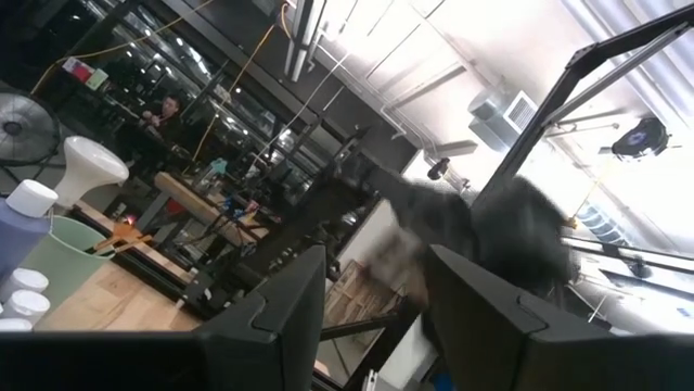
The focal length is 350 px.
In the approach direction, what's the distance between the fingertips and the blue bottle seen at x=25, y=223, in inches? approx. 6.5 in
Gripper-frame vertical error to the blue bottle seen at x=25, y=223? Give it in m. 0.062 m down
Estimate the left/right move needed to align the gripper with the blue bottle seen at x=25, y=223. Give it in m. 0.279 m to the left
